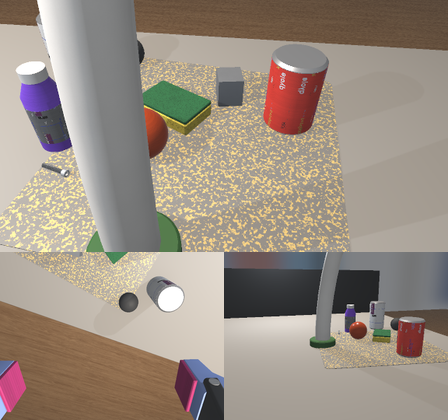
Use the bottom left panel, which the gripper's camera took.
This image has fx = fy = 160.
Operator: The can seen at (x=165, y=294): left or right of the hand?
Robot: Right, I think.
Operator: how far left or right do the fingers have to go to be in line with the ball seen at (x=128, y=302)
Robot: About 50 mm to the right.
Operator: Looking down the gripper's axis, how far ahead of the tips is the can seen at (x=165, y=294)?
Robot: Estimated 293 mm.
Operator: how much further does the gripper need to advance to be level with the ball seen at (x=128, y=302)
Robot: 359 mm from the fingertips.
